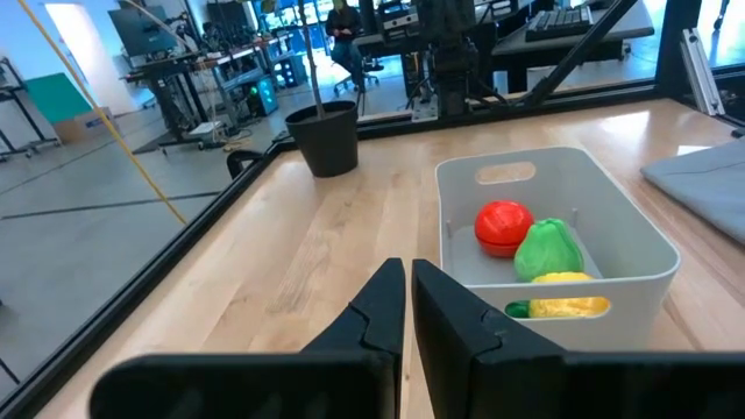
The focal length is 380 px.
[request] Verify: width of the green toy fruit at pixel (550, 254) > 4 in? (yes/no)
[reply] no
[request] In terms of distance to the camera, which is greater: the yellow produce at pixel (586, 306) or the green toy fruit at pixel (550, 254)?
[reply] green toy fruit
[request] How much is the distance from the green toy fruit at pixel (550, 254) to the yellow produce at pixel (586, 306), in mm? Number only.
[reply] 52
